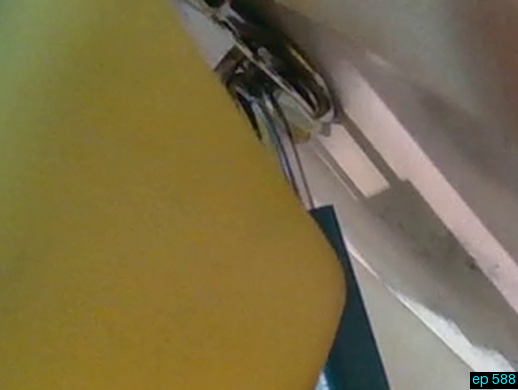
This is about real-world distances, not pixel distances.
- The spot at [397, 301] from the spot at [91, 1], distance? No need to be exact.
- 9 cm.
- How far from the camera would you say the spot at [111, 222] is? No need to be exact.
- 4 cm.
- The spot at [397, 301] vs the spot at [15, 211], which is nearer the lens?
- The spot at [15, 211].
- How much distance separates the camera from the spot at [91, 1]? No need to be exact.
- 4 cm.
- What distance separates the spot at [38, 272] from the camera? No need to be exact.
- 4 cm.
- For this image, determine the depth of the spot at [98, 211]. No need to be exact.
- 4 cm.
